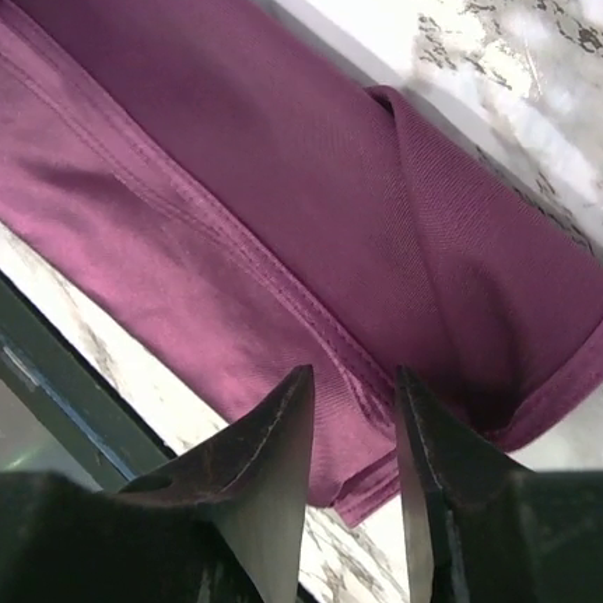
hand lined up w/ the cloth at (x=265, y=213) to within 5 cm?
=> yep
